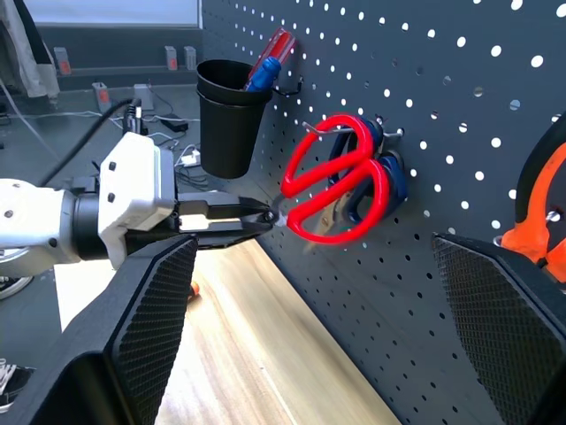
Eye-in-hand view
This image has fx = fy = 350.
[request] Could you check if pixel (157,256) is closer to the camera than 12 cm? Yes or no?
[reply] yes
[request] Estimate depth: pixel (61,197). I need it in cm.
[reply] roughly 22.9 cm
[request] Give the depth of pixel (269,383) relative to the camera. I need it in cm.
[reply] roughly 37.9 cm
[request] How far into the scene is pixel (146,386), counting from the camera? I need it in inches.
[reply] roughly 2.7 in
